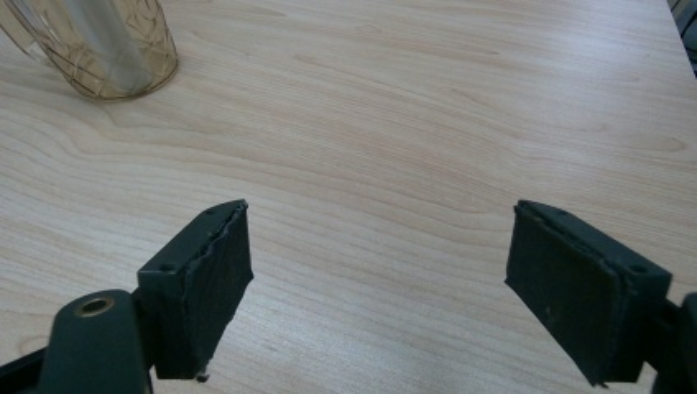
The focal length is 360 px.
| distant one of the surface at (253, 366), the surface at (541, 156) | surface at (541, 156) |
| which farther the surface at (531, 293) or the cup at (99, 45) | cup at (99, 45) |
| the surface at (226, 46) depth value (cm) | 27 |
| 3D distance between the cup at (99, 45) and the surface at (646, 119) (cm) | 34 |
| far object the surface at (646, 119) vs the surface at (270, 233) | surface at (646, 119) |
| camera-to-surface at (283, 97) distance (cm) | 24 |
| the surface at (531, 293) distance from the surface at (226, 46) (cm) | 27 |
